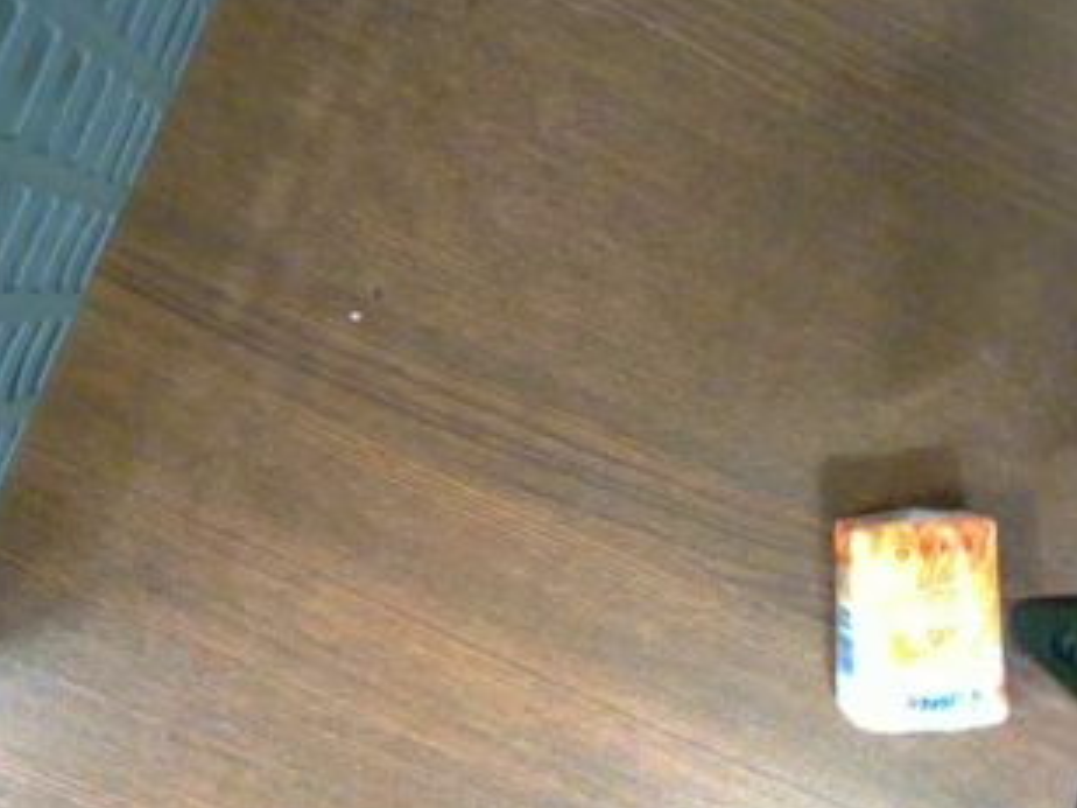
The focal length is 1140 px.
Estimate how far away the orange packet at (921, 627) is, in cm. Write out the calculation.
Physical size ≈ 7.9 cm
Edge pixels: (921, 512), (921, 729)
Apparent size = 729 − 512 = 217 px
Distance from the camera = focal length × physical size / apparent size = 1140 × 7.9 / 217 = 41.5 cm
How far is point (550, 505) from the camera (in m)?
0.422
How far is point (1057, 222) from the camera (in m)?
0.425
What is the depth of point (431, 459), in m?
0.420
